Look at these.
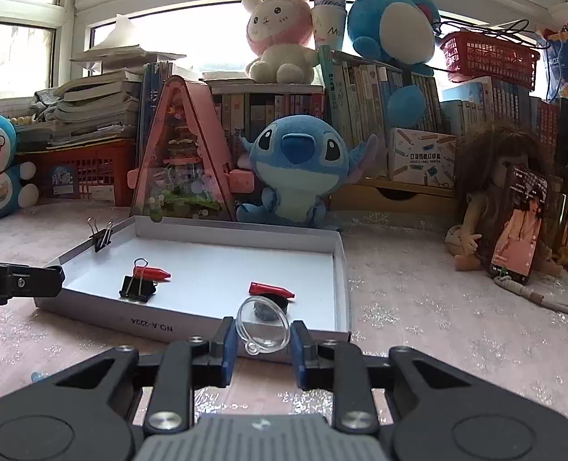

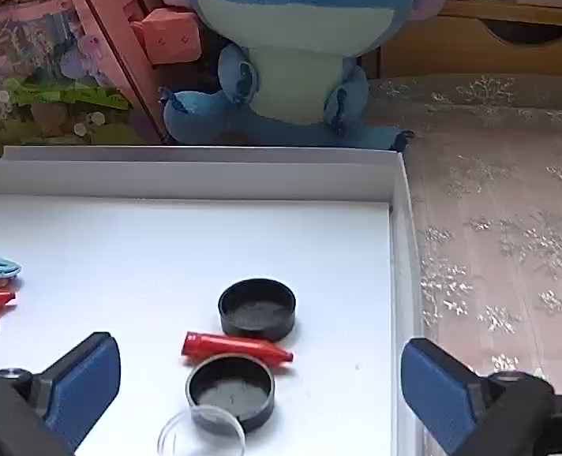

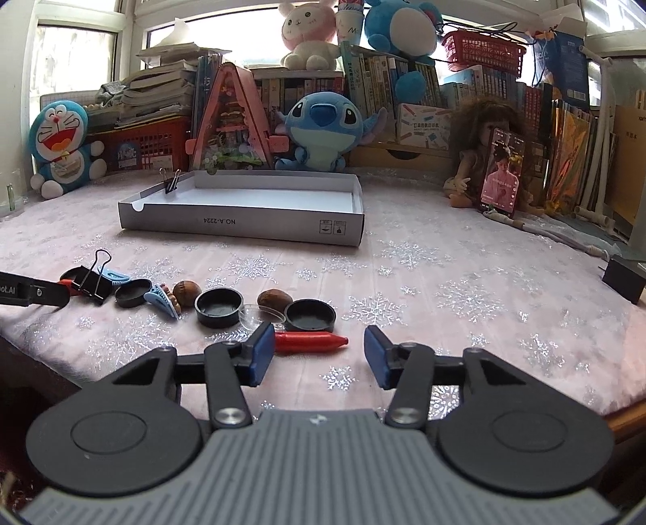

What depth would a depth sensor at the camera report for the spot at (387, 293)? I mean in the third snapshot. approx. 237 millimeters
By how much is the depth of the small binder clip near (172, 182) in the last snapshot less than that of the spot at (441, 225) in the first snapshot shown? 104 millimeters
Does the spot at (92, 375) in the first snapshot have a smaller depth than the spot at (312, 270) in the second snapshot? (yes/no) yes
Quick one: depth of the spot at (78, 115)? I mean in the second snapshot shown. approx. 394 millimeters
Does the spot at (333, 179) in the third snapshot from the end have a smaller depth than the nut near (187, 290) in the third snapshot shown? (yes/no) no
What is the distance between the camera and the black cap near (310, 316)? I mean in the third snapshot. approx. 199 millimeters
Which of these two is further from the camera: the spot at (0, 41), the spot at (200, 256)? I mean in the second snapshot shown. the spot at (0, 41)
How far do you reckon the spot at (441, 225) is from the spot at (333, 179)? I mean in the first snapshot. approx. 225 millimeters
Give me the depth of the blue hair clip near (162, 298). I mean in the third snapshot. approx. 187 millimeters
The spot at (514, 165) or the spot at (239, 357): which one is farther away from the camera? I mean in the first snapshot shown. the spot at (514, 165)
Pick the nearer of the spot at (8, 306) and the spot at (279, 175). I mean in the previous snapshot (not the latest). the spot at (8, 306)
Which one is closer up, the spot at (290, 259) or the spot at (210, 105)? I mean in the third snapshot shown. the spot at (290, 259)
